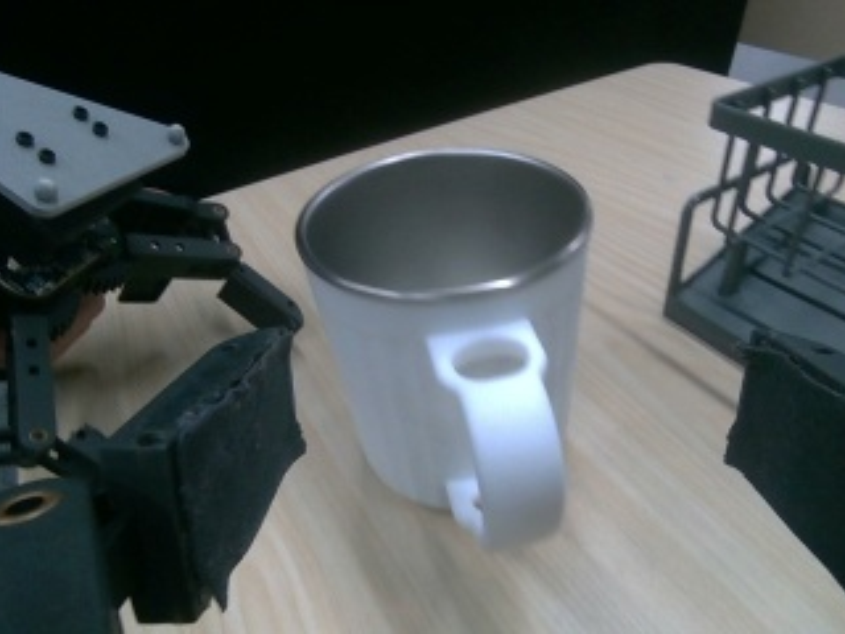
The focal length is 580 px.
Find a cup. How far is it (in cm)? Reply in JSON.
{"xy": [439, 236], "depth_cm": 19.7}
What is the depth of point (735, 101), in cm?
22.3
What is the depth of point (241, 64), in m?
0.813
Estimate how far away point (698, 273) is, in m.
0.275
